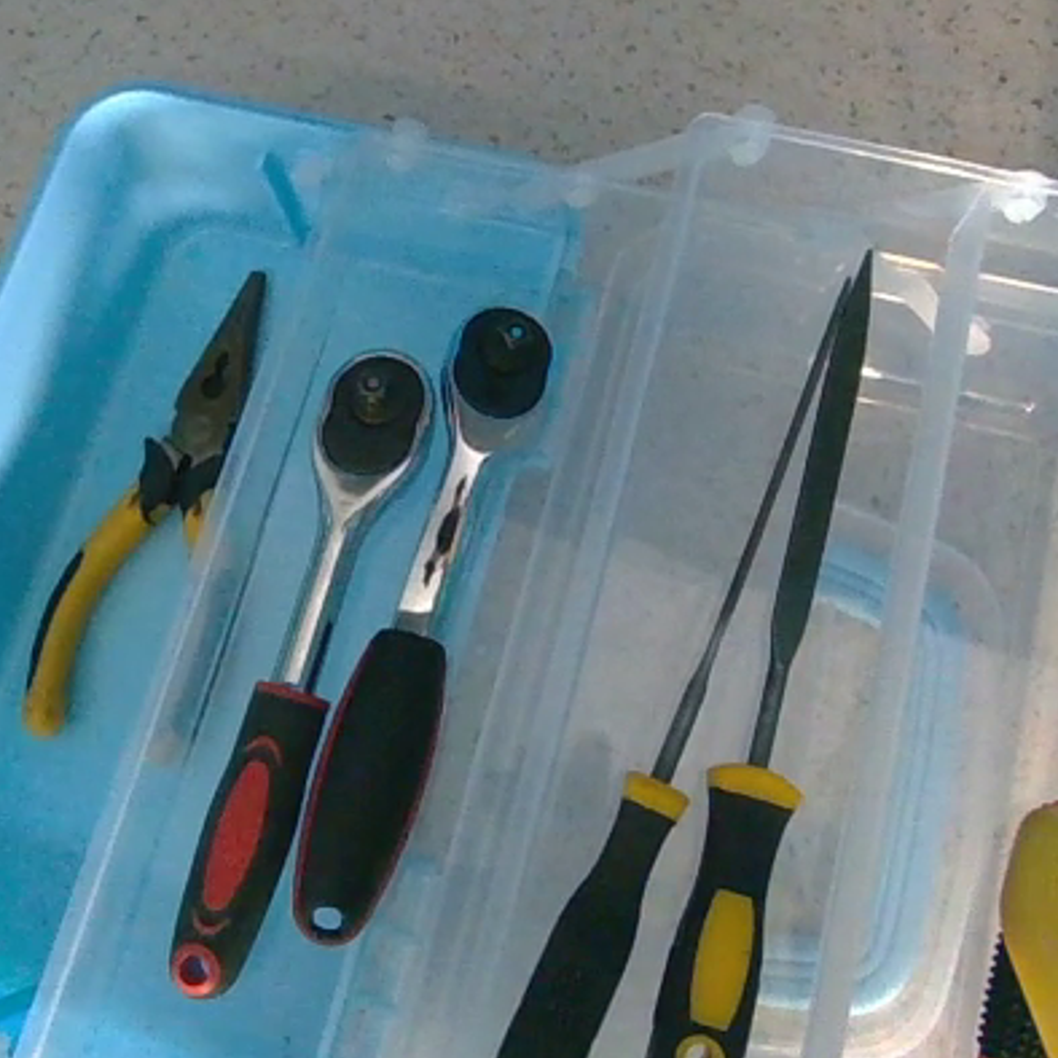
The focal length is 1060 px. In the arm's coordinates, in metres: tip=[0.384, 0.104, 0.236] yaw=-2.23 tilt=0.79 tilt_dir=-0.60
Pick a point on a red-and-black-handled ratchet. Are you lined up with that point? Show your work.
Red-and-black-handled ratchet: pixel (369, 441)
Where the gripper would land if it went straight down: (530, 844)
Error right in the picture: about -0.033 m
Error up in the picture: about 0.092 m
Picture right, in the arm's axes = (cos(yaw), sin(yaw)) = (cos(-2.23), sin(-2.23)) = (-0.612, -0.790)
Picture up, in the arm's axes = (-sin(yaw), cos(yaw)) = (0.790, -0.612)
Move = error right * picture right + error up * picture up = -0.033 * (-0.612, -0.790) + 0.092 * (0.790, -0.612) = (0.093, -0.030) m
New position = tip + move = (0.384, 0.104) + (0.093, -0.030) = (0.477, 0.074) m
Distance to move = sqrt(0.093^2 + (-0.030)^2) = 0.098 m
Lined up (within 0.02 m)? 0.098 >= 0.02, so no
